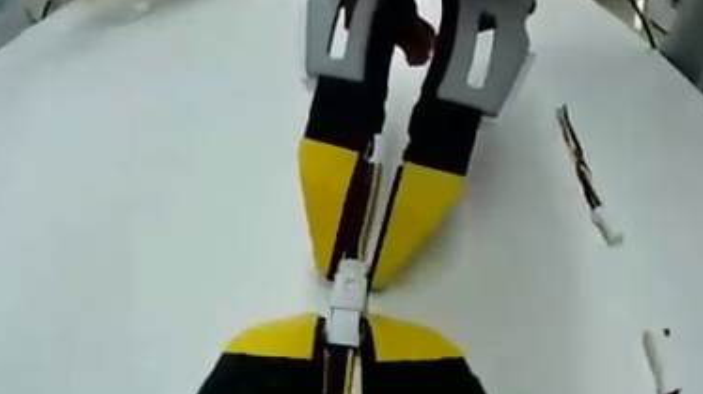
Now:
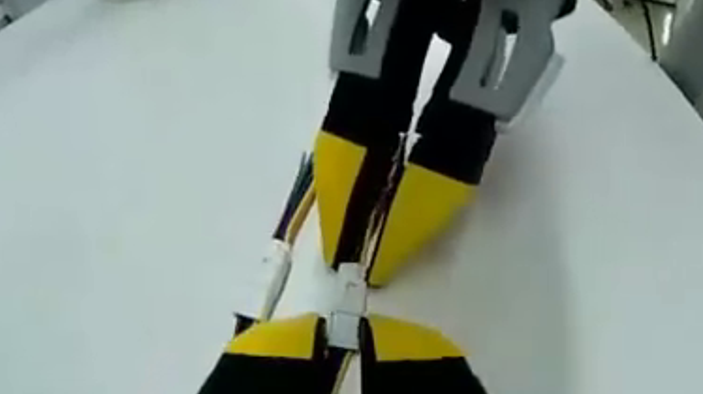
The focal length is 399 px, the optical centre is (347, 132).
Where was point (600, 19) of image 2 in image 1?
[593, 12]
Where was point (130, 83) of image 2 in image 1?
[132, 107]
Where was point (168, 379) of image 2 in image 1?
out of view
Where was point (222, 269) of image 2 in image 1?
[283, 293]
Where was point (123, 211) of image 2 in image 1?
[153, 243]
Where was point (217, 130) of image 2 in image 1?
[241, 149]
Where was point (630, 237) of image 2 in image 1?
[665, 213]
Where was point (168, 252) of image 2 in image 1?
[216, 282]
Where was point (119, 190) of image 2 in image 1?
[144, 221]
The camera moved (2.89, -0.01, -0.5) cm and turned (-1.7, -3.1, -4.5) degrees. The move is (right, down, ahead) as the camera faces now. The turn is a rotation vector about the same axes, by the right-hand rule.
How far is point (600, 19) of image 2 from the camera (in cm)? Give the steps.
Match in image 1: (593, 12)
Lens distortion: too large to triangulate
Estimated depth ≈ 32.9 cm
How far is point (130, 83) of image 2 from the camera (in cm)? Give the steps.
Match in image 1: (132, 107)
Lens distortion: too large to triangulate
Estimated depth ≈ 29.5 cm
